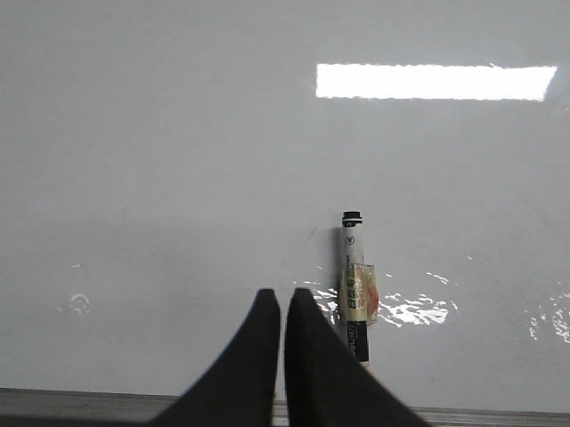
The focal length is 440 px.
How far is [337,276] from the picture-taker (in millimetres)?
347

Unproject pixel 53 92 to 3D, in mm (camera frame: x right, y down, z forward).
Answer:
(-193, -86, 368)

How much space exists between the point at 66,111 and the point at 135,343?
196 millimetres

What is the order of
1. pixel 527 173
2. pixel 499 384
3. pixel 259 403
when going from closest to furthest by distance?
pixel 259 403, pixel 499 384, pixel 527 173

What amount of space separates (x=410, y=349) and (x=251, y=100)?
236mm

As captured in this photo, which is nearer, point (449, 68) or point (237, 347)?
point (237, 347)

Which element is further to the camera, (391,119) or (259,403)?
(391,119)

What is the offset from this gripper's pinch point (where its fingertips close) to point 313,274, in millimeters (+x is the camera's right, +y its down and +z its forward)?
(22, 29, 230)

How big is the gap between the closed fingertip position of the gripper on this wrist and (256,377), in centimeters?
4.3

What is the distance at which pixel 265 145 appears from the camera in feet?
1.20

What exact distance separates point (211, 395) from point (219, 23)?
365 mm

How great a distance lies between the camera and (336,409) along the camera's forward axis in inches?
2.56

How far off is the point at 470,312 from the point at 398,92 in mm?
188

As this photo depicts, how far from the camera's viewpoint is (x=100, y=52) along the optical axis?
0.38m

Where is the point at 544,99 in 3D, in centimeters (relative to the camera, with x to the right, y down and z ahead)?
(22.0, -8.2, 37.8)

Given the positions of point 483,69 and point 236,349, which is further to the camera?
point 483,69

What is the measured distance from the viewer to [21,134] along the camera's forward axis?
1.184 feet

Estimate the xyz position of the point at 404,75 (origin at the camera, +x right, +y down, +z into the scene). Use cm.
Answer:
(10.2, -10.4, 37.9)

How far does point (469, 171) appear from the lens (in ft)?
1.20

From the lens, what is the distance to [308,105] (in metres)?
0.37

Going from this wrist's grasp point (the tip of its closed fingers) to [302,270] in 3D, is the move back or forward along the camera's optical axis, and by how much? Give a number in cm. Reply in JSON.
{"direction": "forward", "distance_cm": 23.1}

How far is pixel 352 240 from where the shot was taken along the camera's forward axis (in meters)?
0.33

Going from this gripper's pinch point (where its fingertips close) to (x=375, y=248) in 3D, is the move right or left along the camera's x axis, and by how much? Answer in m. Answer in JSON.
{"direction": "right", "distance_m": 0.072}

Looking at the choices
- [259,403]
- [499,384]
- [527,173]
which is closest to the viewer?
[259,403]

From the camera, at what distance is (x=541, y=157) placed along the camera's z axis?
14.53 inches

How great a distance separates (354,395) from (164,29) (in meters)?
0.38
